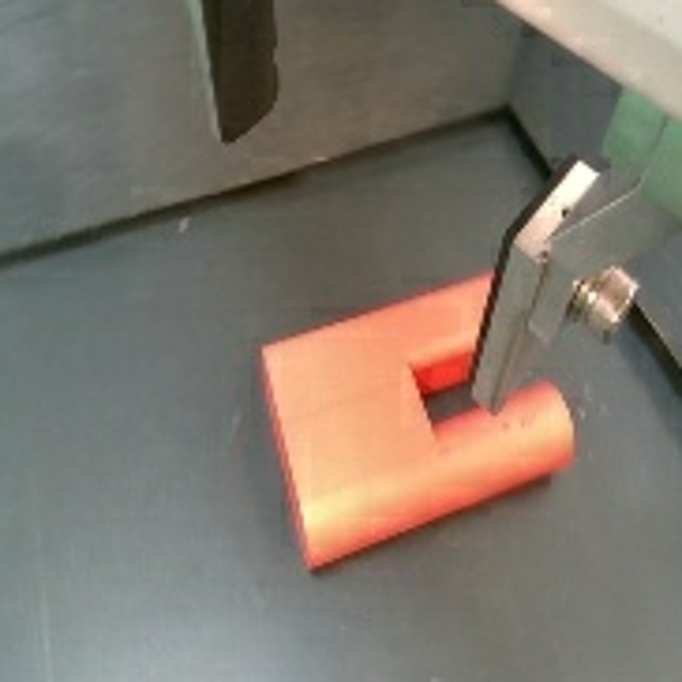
Of the pair pixel x=65, y=155 and pixel x=481, y=608, the one farther out is pixel x=65, y=155.
Along the camera's viewing axis, pixel x=148, y=387 is 0.234 m out.
Of the pair pixel x=380, y=118 and pixel x=672, y=586, the one farther out is pixel x=380, y=118.
